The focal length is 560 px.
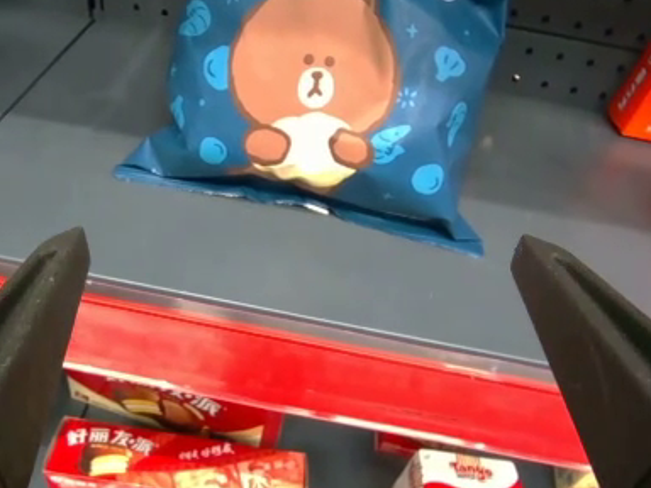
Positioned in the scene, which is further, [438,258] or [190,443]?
[190,443]

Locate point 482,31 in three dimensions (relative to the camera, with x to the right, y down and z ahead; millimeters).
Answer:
(82, -112, 307)

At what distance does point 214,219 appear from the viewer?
0.300 metres

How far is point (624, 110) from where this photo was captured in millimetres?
478

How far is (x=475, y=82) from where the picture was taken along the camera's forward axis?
310 millimetres

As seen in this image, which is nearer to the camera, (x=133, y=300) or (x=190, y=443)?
(x=133, y=300)

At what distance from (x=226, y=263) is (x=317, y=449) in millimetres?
420

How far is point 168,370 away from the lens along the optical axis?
0.263m

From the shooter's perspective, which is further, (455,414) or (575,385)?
(455,414)

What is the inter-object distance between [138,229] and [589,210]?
29.1 centimetres

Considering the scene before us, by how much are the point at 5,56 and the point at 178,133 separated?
0.609ft

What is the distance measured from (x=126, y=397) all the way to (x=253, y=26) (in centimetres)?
44.5

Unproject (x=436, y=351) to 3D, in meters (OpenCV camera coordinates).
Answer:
(0.052, 0.051, 0.268)

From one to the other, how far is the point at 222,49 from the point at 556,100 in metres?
0.352

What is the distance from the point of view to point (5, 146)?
0.310 m

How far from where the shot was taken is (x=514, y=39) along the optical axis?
19.29 inches

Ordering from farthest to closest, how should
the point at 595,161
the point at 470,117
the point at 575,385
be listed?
the point at 595,161, the point at 470,117, the point at 575,385

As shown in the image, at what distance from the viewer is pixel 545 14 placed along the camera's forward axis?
48.1 centimetres

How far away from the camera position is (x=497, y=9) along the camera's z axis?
30.8 centimetres

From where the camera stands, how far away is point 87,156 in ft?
1.040

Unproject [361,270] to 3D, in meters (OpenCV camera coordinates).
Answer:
(0.018, 0.014, 0.296)

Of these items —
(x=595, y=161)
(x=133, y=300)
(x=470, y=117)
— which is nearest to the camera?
(x=133, y=300)

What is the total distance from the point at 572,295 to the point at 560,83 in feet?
1.507
